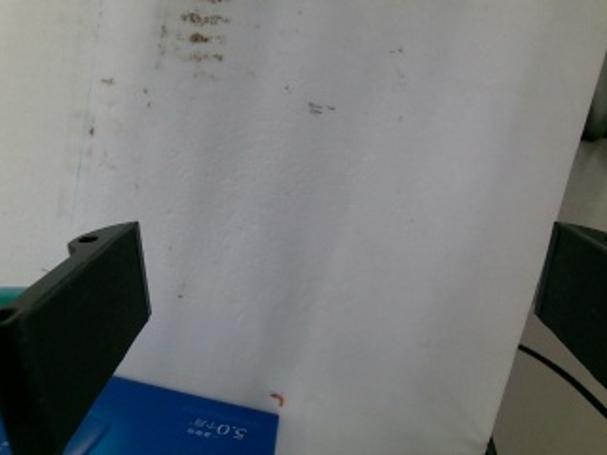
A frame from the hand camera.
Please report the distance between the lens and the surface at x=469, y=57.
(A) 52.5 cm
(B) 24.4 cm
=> (B)
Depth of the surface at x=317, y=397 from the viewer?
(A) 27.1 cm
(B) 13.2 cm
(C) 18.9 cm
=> (A)
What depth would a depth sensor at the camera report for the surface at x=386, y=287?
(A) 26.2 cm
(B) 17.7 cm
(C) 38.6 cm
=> (A)
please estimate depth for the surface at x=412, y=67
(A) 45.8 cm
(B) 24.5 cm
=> (B)
